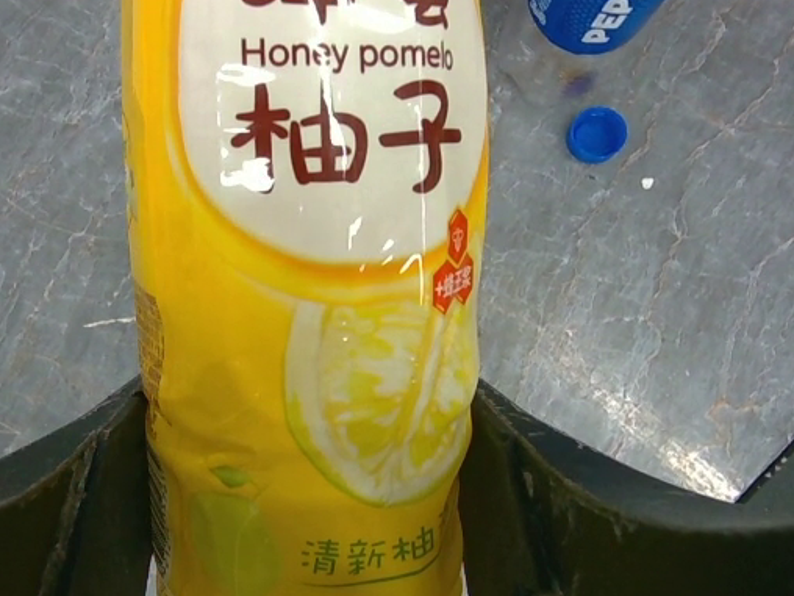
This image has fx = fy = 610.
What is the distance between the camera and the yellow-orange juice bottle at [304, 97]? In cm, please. 7.9 centimetres.
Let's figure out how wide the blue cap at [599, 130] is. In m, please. 0.034 metres.
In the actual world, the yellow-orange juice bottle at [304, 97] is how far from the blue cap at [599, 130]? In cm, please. 32.7 centimetres.
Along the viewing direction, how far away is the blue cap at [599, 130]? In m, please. 0.352 metres.
